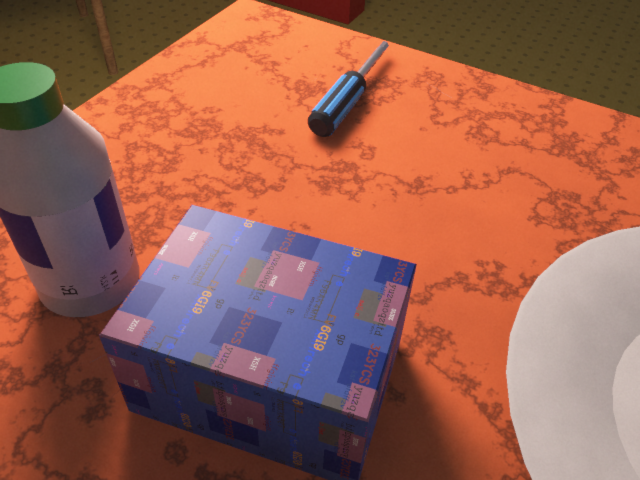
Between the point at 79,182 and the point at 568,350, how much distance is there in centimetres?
24.0

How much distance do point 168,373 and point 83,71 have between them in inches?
69.28

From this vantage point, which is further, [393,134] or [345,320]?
[393,134]

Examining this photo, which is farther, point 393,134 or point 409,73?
point 409,73

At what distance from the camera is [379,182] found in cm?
40.2

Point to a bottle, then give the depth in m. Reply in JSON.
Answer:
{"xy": [61, 198], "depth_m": 0.266}

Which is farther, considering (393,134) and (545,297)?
(393,134)

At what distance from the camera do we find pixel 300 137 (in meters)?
0.432

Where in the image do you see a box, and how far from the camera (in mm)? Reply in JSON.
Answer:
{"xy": [263, 340], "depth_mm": 242}

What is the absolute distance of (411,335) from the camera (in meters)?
0.320

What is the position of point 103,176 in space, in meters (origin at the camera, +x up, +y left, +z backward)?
(0.029, 0.098, -0.281)

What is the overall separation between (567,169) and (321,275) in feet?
0.760

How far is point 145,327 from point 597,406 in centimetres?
20.6

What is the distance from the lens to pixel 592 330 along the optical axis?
12.35 inches

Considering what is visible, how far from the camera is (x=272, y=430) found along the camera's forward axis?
0.822 ft

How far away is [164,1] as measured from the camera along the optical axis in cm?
211.1

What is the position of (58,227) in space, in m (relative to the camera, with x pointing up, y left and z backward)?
(0.006, 0.116, -0.276)

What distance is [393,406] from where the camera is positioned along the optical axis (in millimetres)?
292

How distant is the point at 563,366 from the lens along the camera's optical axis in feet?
0.971
